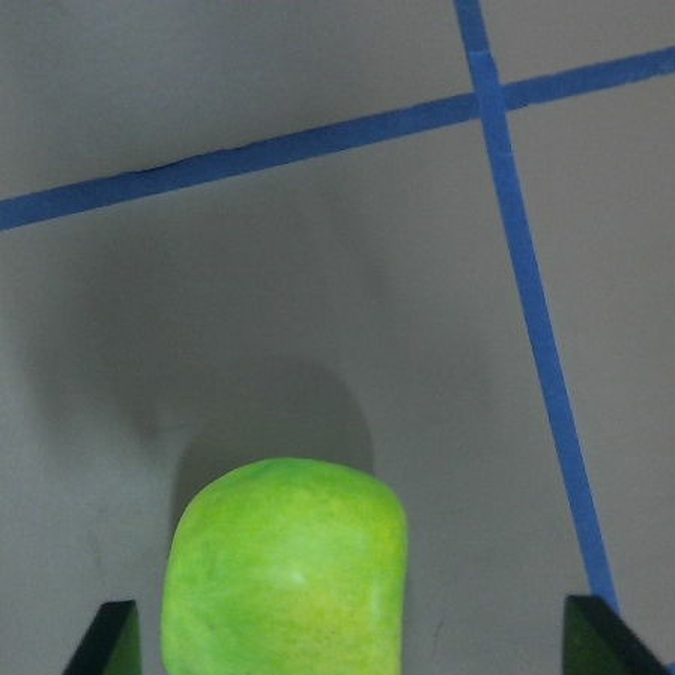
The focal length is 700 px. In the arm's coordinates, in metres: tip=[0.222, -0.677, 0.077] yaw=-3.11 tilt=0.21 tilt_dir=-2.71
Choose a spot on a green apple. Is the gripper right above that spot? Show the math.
Green apple: at (286, 572)
Where the gripper would land: (330, 589)
Error right in the picture ≈ -0.011 m
Error up in the picture ≈ 0.004 m
Picture right, in the arm's axes = (cos(yaw), sin(yaw)) = (cos(-3.11), sin(-3.11)) = (-1.000, -0.032)
Picture up, in the arm's axes = (-sin(yaw), cos(yaw)) = (0.032, -1.000)
Move = error right × picture right + error up × picture up = -0.011 × (-1.000, -0.032) + 0.004 × (0.032, -1.000) = (0.011, -0.004) m
Target = tip + move = (0.222, -0.677) + (0.011, -0.004) = (0.233, -0.681) m
Length of the move = √(0.011² + (-0.004)²) = 0.012 m
Lined up (within 0.02 m)? 0.012 < 0.02, so yes
